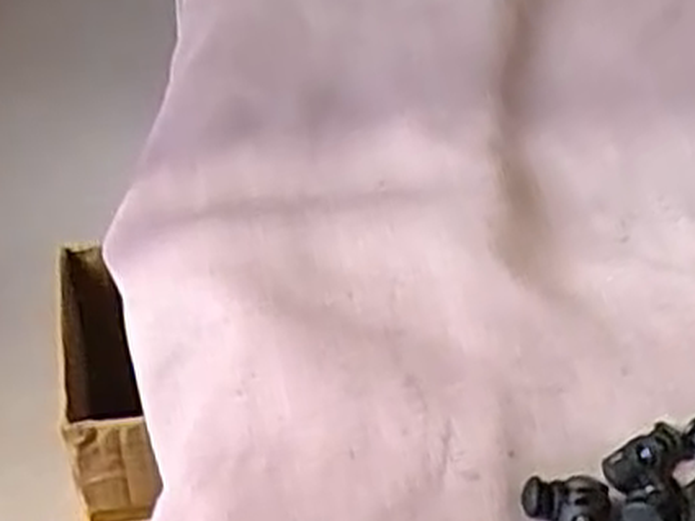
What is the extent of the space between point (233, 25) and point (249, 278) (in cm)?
20.1

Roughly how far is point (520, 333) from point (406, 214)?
0.245 ft

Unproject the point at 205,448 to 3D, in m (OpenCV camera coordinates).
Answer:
(-0.048, 0.063, 0.375)

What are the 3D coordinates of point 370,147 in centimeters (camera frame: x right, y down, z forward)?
(1.0, -4.8, 47.8)

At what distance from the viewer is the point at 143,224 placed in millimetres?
468

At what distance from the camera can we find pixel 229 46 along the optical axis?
566 millimetres

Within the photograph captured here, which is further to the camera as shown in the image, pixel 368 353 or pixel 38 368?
pixel 38 368

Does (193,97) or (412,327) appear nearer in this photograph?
(412,327)

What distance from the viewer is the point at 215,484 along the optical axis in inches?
14.25

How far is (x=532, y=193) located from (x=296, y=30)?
148mm

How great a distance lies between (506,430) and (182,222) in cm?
16.6

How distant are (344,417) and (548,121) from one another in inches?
8.71

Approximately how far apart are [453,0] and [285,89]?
0.105 m

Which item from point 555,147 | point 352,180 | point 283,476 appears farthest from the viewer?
point 555,147

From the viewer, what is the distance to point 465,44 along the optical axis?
1.793 feet

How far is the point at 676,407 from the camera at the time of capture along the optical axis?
14.91 inches

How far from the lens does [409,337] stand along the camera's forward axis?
0.388 m

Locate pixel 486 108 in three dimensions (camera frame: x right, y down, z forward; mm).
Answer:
(63, -69, 512)

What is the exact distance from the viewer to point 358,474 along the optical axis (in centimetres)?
34.9

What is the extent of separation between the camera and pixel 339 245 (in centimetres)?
42.8

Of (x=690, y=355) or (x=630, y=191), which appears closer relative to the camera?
(x=690, y=355)

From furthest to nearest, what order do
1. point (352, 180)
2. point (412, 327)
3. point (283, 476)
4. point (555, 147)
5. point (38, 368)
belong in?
point (38, 368), point (555, 147), point (352, 180), point (412, 327), point (283, 476)

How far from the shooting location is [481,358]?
1.254ft
